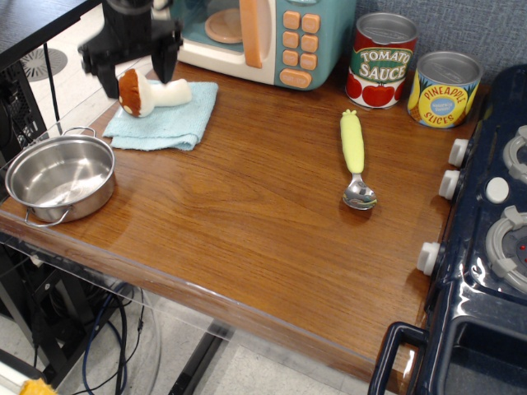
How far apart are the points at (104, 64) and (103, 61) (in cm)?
0.4
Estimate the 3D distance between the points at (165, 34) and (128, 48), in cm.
3.9
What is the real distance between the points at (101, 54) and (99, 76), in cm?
2.0
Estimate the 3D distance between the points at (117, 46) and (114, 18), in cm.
2.4
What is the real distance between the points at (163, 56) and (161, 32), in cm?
2.7
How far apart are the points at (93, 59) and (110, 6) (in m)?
0.063
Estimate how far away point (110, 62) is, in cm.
47.2
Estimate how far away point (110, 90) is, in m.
0.493
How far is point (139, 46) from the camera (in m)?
0.464
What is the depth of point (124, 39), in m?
0.451
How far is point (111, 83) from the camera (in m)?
0.484
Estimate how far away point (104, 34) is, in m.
0.463
